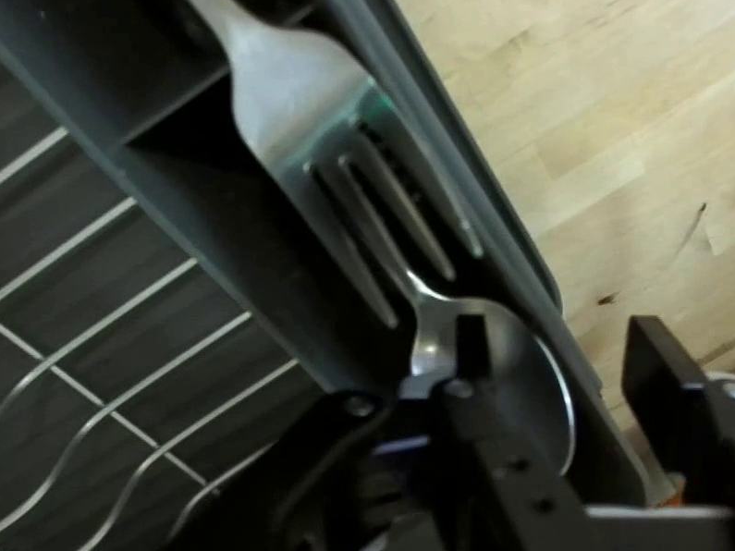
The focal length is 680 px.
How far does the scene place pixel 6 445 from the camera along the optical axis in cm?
29.6

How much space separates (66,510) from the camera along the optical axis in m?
0.316

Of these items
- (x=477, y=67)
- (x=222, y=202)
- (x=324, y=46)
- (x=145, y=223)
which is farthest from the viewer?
(x=477, y=67)

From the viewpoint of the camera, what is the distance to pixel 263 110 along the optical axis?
134 millimetres

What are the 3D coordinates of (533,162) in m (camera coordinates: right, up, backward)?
(0.078, 0.053, -0.314)

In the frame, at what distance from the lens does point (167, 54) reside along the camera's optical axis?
0.497 feet

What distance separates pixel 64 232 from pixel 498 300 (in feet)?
0.560

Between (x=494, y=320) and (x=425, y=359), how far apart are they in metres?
0.020

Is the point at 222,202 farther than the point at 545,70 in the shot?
No

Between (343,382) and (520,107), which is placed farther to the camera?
(520,107)

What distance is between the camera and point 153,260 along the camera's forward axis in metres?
0.267

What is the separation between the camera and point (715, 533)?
87 mm

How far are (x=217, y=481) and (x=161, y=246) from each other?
4.73 inches

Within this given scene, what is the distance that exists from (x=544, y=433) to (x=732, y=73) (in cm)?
23.0

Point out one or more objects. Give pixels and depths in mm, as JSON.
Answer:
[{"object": "fork", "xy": [288, 91], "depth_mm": 132}, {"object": "silver spoon", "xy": [528, 373], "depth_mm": 170}]

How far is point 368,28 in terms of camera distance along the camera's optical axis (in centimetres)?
13.7

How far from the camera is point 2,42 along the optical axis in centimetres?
12.7

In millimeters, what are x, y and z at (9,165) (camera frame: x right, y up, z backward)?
(-121, 38, -245)
